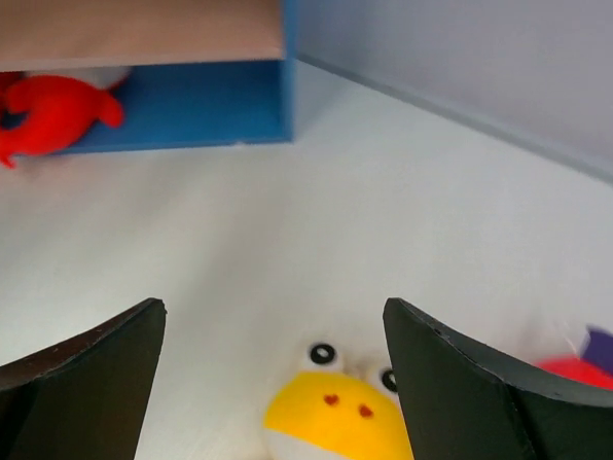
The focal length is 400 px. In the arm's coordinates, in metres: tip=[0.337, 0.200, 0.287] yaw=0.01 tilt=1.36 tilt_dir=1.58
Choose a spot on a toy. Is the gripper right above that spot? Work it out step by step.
Toy: pixel (335, 431)
Going straight down, the gripper lands at: (279, 393)
Error right in the image ≈ 0.043 m
Error up in the image ≈ -0.032 m
Image right, in the arm's axes = (cos(yaw), sin(yaw)) = (cos(0.01), sin(0.01)) = (1.000, 0.010)
Image up, in the arm's axes = (-sin(yaw), cos(yaw)) = (-0.010, 1.000)
Move = error right × image right + error up × image up = 0.043 × (1.000, 0.010) + (-0.032) × (-0.010, 1.000) = (0.043, -0.032) m
New position = tip + move = (0.337, 0.200) + (0.043, -0.032) = (0.380, 0.168) m
Length of the move = √(0.043² + (-0.032)²) = 0.054 m
Lined up (within 0.02 m)? 0.054 ≥ 0.02, so no
